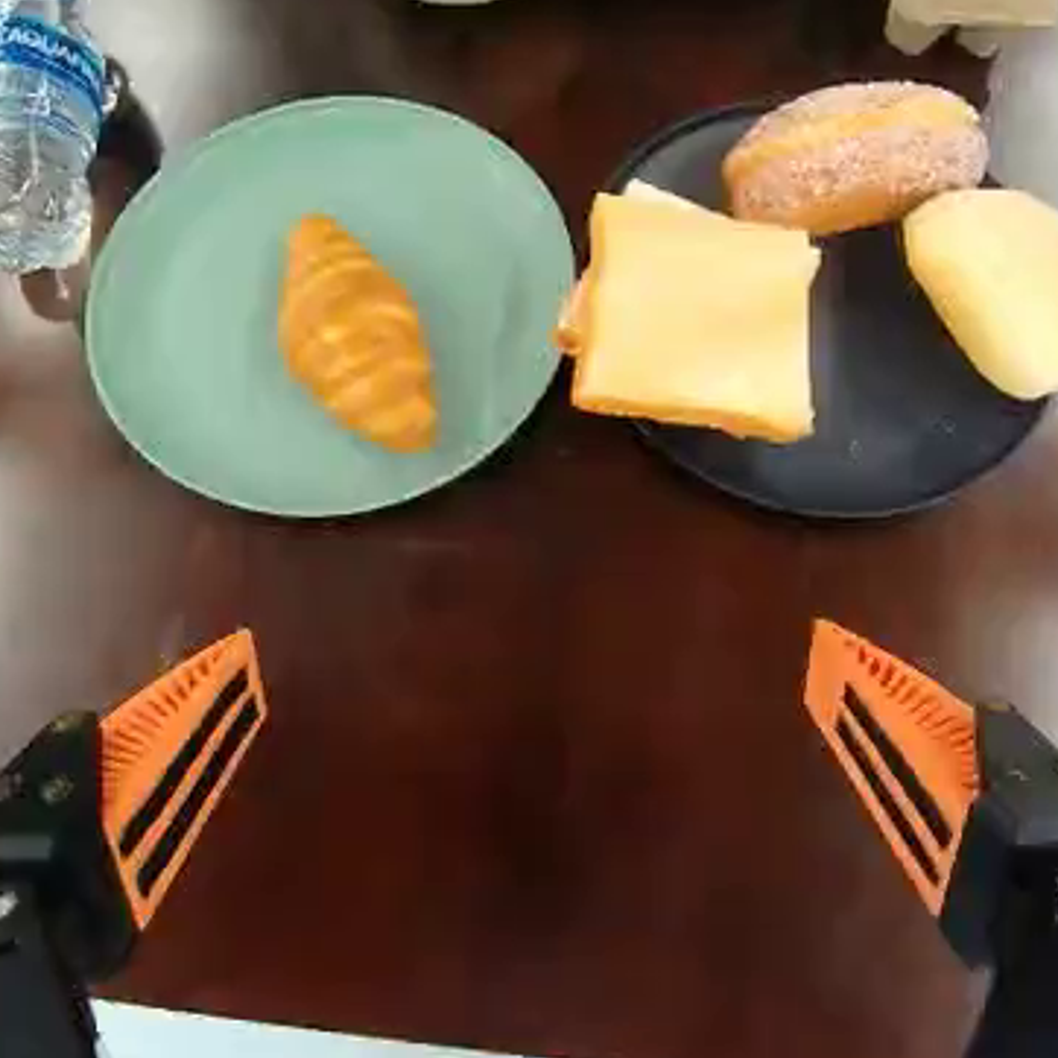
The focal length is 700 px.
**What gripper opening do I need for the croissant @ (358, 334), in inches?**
My estimate is 2.6 in.

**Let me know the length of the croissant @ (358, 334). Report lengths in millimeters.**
Somewhere around 110 mm.

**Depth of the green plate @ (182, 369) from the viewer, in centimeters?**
Roughly 36.8 cm from the viewpoint.

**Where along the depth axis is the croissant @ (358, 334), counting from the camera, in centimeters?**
Approximately 33.0 cm.

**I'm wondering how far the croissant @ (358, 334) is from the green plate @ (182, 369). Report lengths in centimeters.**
About 11.0 cm apart.

